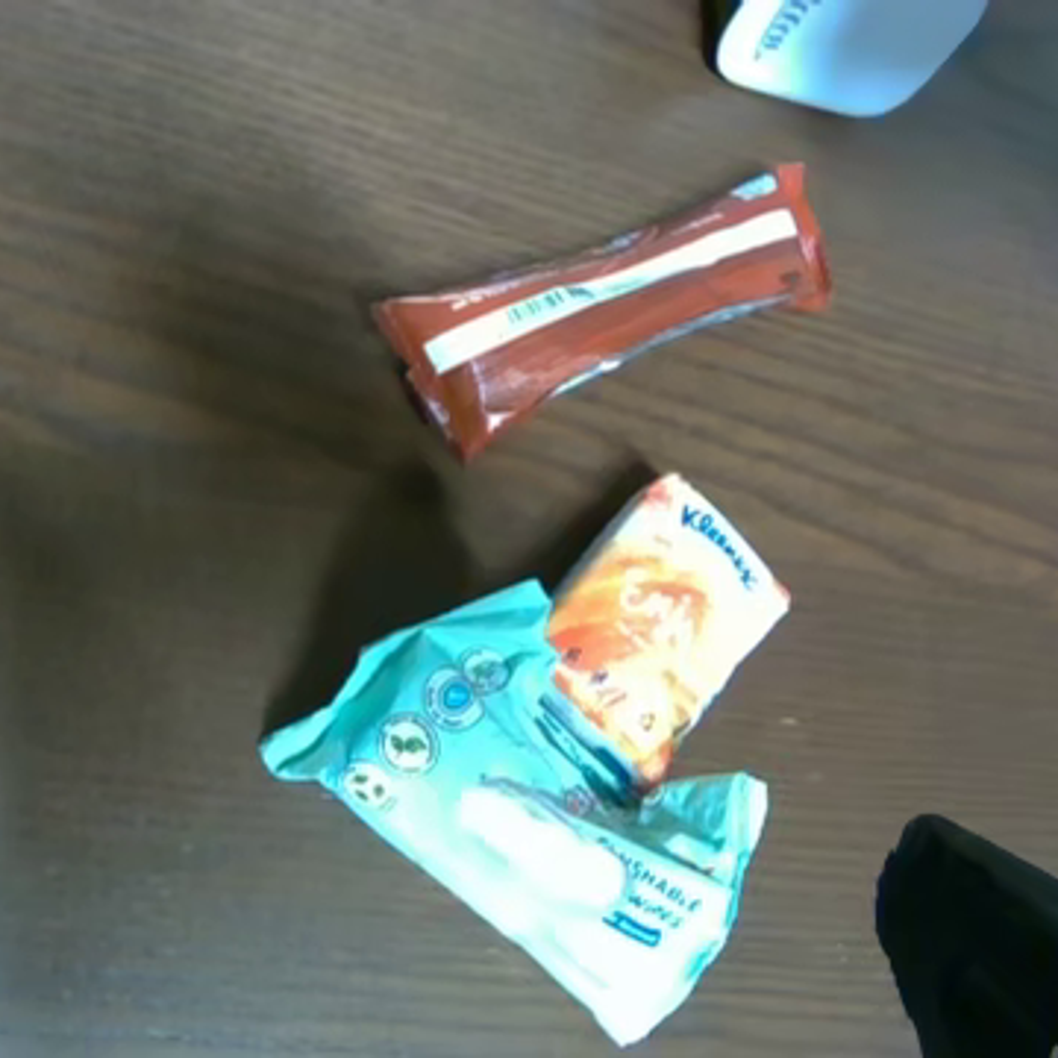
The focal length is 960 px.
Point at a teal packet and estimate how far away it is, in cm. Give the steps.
Location: (601, 877)
Endpoints: (368, 649), (727, 930)
Apparent span = √((727 − 368)² + (930 − 649)²) = 456 px
True span ≈ 10.5 cm
Distance = focal length × true span ÷ apparent span = 960 × 10.5 ÷ 456 = 22.1 cm
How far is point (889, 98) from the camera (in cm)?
36.2
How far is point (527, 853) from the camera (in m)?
0.211
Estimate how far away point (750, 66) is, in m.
0.347
